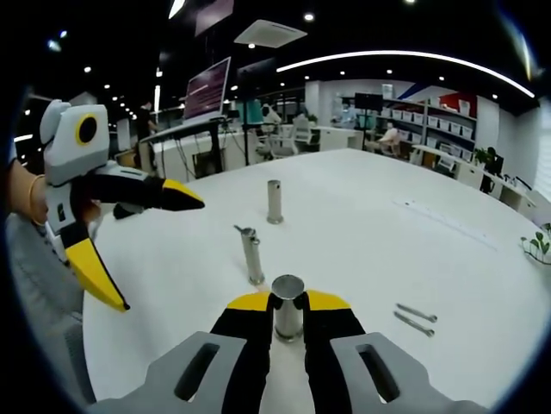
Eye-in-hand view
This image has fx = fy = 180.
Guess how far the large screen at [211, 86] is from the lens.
I'd estimate 0.539 meters.
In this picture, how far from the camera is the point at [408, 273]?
It's 0.173 meters away.
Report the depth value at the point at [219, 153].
I'd estimate 0.782 meters.
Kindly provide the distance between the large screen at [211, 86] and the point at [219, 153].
Roughly 0.320 meters in a straight line.
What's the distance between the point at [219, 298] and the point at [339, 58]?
About 5.688 meters, straight-line.
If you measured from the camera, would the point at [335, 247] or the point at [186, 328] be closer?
I'd say the point at [186, 328].
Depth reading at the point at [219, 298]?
0.156 meters from the camera.
